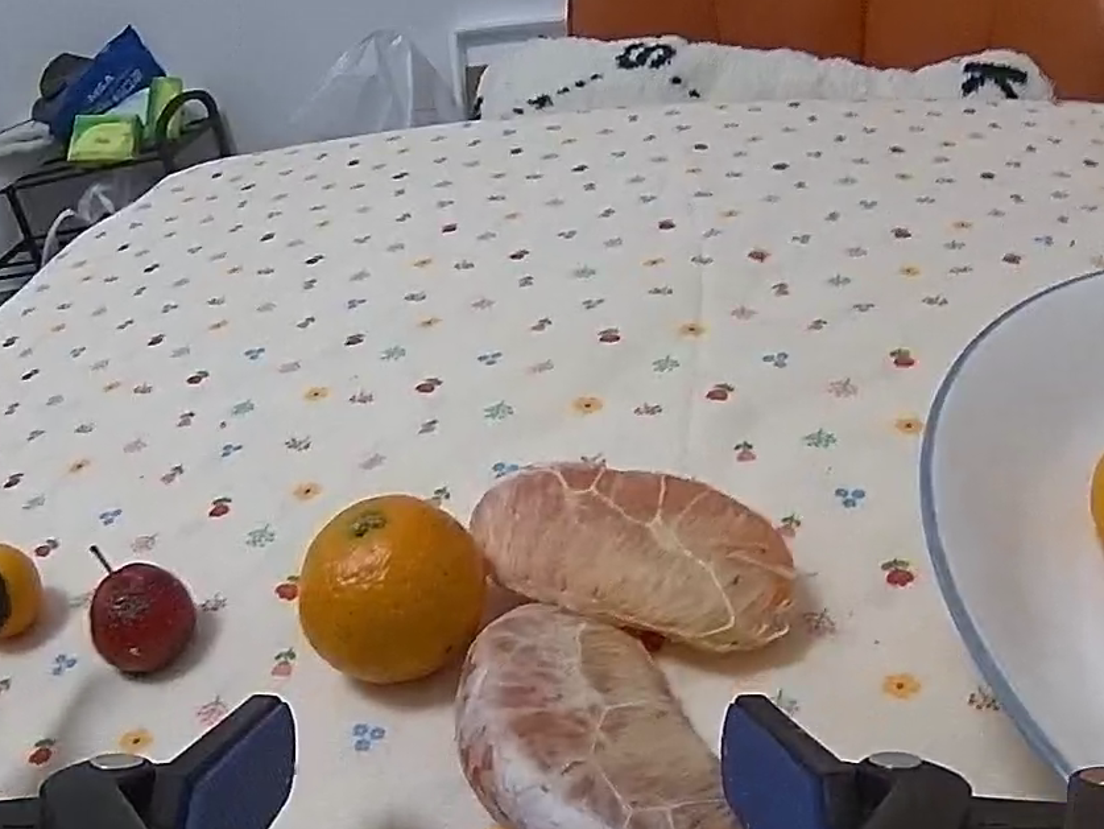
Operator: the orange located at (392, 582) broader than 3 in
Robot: No
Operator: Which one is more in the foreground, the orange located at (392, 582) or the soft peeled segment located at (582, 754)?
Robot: The soft peeled segment
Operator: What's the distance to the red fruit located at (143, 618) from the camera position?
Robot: 21.4 cm
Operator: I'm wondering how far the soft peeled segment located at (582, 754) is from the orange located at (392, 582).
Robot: 5.4 cm
